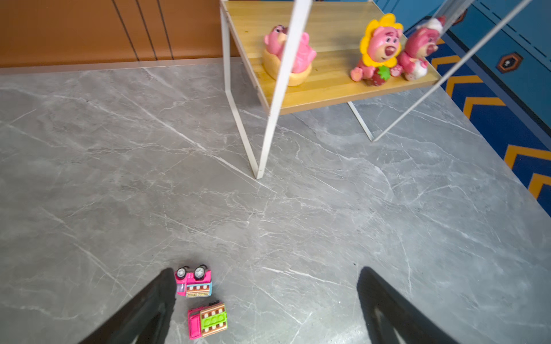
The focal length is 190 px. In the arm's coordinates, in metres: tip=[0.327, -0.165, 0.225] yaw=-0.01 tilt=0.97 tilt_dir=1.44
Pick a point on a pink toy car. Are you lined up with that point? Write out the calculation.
Pink toy car: pixel (194, 283)
Going straight down, the gripper lands at: (240, 280)
Offset right in the image ≈ -0.060 m
Offset up in the image ≈ -0.003 m
Image right, in the arm's axes = (cos(yaw), sin(yaw)) = (cos(-0.01), sin(-0.01)) = (1.000, -0.010)
Image up, in the arm's axes = (-sin(yaw), cos(yaw)) = (0.010, 1.000)
Move = offset right × image right + offset up × image up = -0.060 × (1.000, -0.010) + (-0.003) × (0.010, 1.000) = (-0.060, -0.002) m
New position = tip + move = (0.327, -0.165) + (-0.060, -0.002) = (0.267, -0.167) m
Length of the move = √((-0.060)² + (-0.002)²) = 0.060 m
Lined up (within 0.02 m)? 0.060 ≥ 0.02, so no
